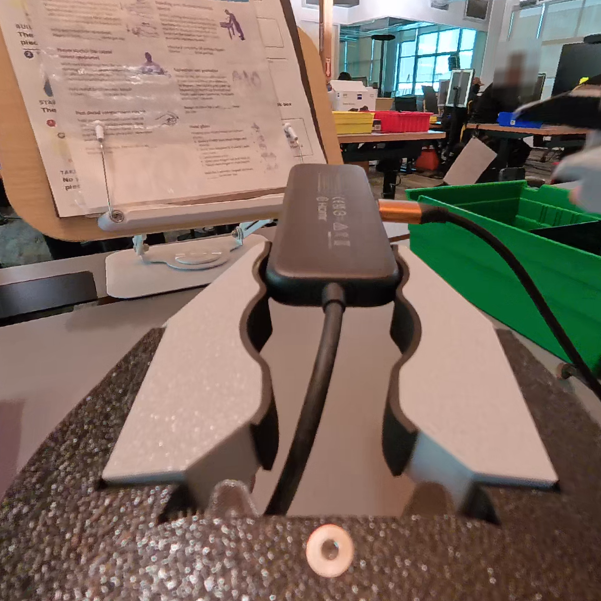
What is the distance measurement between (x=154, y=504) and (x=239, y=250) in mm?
525

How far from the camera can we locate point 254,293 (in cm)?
10.7

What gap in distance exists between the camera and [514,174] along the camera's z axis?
77.8 cm

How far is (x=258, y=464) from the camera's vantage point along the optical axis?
7.9cm

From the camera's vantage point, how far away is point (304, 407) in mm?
90

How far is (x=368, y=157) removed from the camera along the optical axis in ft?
6.736

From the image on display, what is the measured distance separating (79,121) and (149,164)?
67 millimetres

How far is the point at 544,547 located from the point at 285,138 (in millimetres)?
456

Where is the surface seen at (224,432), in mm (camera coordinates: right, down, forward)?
(-13, 24, 71)

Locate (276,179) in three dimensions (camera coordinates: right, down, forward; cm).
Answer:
(-2.6, -13.8, 43.2)

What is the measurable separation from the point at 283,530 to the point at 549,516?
40 mm

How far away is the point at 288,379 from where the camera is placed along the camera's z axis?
0.314 m

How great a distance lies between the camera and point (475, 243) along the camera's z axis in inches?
14.97

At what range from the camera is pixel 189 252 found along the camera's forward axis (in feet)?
1.792

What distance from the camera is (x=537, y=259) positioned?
0.313 m

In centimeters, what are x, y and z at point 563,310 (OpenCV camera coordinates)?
(22.1, 0.8, 30.3)

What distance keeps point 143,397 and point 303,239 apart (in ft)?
0.225

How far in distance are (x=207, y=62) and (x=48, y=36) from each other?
140mm
